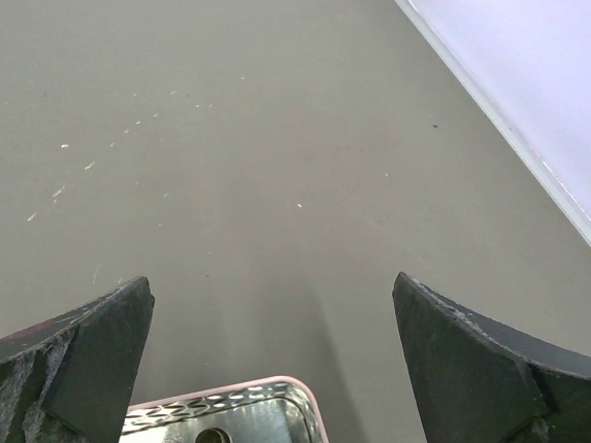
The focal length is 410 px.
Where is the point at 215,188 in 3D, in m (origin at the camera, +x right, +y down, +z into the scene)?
(-0.054, -0.022, 0.270)

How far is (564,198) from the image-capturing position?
0.283 metres

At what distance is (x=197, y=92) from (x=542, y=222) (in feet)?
0.882

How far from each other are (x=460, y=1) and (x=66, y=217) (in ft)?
1.268

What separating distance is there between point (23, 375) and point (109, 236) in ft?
0.605

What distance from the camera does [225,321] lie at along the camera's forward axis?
21.8 cm

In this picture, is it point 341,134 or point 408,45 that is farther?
point 408,45

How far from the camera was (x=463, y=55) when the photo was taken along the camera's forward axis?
0.383 m

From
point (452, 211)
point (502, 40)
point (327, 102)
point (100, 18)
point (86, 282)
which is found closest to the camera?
point (86, 282)

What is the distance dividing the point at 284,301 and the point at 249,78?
19.8 centimetres

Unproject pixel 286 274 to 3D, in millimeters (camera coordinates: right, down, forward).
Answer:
(-6, 31, 237)

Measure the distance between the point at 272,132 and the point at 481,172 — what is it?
0.154 m

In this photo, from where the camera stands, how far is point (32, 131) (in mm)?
288

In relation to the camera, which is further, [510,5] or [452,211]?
[510,5]

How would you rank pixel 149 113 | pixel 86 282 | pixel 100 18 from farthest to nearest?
pixel 100 18, pixel 149 113, pixel 86 282

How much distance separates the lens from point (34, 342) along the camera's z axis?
83 mm

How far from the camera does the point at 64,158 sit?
0.904 ft

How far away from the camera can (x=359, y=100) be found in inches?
12.93

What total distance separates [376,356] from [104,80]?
0.961 feet

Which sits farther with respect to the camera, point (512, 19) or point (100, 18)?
point (100, 18)

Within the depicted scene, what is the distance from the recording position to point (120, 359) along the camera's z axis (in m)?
0.116

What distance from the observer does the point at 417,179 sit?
28.6 centimetres

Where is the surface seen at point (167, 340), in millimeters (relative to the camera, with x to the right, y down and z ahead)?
(-68, 63, 210)
